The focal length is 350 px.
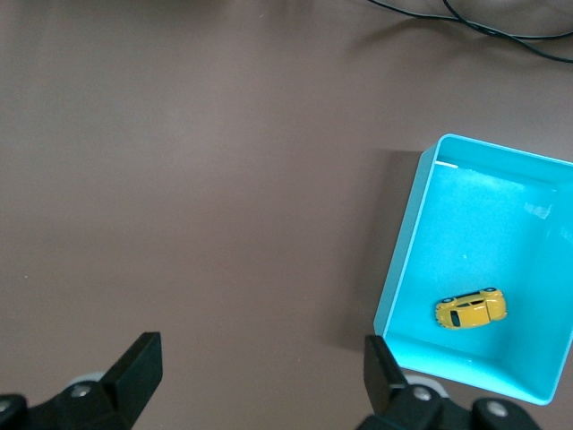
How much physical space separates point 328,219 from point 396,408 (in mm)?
472

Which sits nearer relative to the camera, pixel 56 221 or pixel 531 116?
pixel 531 116

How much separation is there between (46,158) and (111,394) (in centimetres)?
61.8

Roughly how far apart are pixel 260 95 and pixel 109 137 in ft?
0.86

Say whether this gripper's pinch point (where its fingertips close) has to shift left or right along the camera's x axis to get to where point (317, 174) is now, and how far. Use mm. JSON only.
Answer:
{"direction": "right", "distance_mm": 57}

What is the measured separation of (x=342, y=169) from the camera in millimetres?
560

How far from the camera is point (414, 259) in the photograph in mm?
564

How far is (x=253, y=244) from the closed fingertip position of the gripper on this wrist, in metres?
0.42

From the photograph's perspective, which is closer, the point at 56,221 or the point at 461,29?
the point at 461,29

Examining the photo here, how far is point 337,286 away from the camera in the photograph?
0.57m

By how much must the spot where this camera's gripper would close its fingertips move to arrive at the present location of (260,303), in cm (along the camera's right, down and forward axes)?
(-3.6, 8.6, 41.9)

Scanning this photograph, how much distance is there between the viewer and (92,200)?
23.20 inches

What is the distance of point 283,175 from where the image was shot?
22.29 inches

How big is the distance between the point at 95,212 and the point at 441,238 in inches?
22.90

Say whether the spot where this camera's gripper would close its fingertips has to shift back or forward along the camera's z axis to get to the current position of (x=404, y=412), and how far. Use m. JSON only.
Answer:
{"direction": "back", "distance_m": 0.068}

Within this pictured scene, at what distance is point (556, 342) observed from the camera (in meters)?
0.48

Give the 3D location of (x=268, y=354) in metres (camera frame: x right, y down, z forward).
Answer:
(-0.035, 0.234, 0.587)

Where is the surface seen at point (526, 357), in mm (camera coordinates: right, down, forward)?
(362, 215, 521)

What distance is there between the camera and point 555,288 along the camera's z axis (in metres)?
0.50

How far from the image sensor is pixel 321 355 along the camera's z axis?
581 mm

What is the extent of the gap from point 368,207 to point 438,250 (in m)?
0.13

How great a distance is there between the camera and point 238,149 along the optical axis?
0.57 m

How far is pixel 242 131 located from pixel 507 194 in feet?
1.43

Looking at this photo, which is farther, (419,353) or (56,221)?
(56,221)

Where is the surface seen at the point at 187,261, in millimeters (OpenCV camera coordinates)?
(-171, 76, 586)
